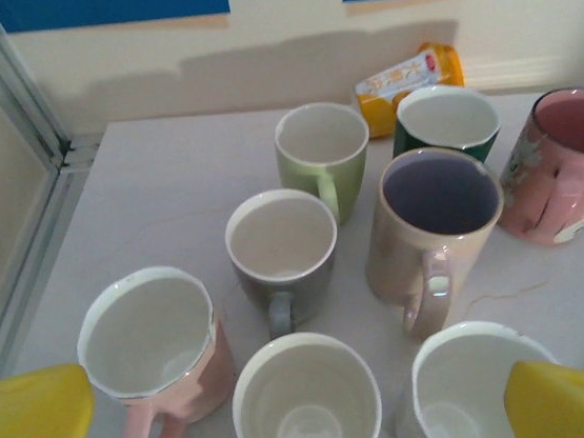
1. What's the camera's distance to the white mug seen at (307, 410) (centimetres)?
31.4 centimetres
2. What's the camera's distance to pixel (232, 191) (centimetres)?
46.4 centimetres
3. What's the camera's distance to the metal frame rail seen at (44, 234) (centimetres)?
47.2 centimetres
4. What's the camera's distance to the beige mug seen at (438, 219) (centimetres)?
31.4 centimetres
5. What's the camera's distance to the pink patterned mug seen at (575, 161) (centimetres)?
30.8 centimetres
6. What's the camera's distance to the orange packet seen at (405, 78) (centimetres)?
45.7 centimetres
